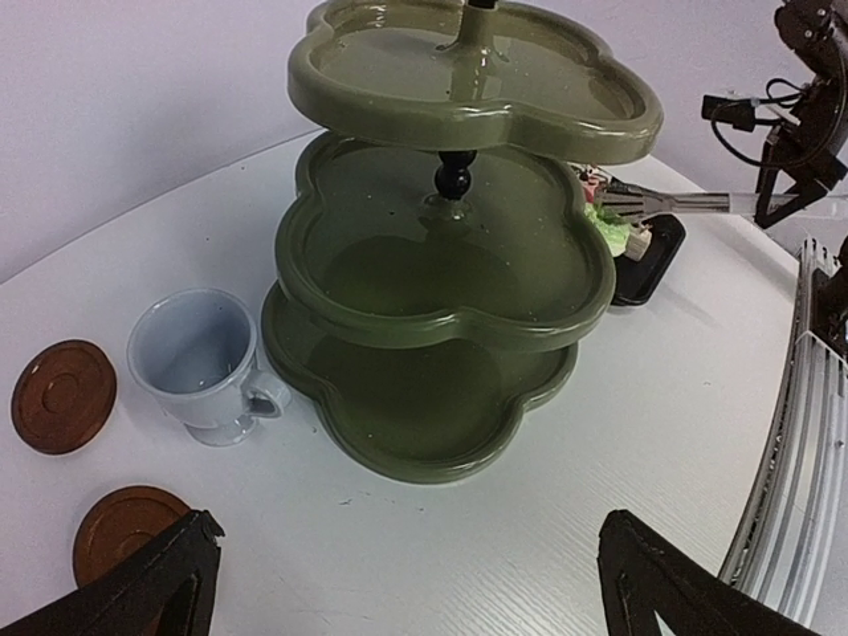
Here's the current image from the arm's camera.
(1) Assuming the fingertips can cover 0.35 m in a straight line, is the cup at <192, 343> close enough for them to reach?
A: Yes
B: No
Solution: A
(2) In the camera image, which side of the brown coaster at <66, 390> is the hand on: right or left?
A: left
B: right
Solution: B
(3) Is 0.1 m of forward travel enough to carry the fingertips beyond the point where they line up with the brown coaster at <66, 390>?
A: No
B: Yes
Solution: A
